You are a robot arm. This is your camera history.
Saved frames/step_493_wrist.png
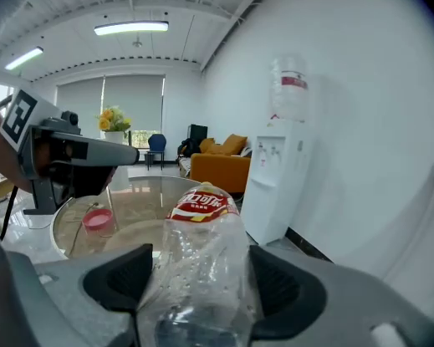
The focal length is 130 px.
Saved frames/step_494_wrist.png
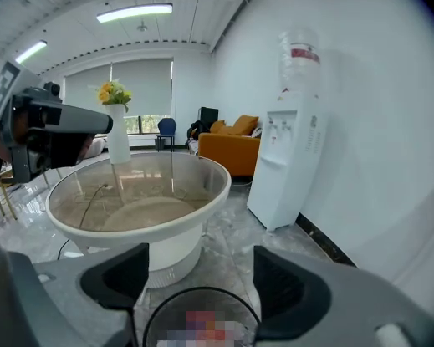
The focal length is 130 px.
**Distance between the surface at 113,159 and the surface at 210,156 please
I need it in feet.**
2.9 feet

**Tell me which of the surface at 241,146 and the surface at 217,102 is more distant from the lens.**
the surface at 217,102

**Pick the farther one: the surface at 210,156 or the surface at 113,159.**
the surface at 210,156

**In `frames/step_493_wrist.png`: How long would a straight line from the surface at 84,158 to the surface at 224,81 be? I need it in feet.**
8.6 feet

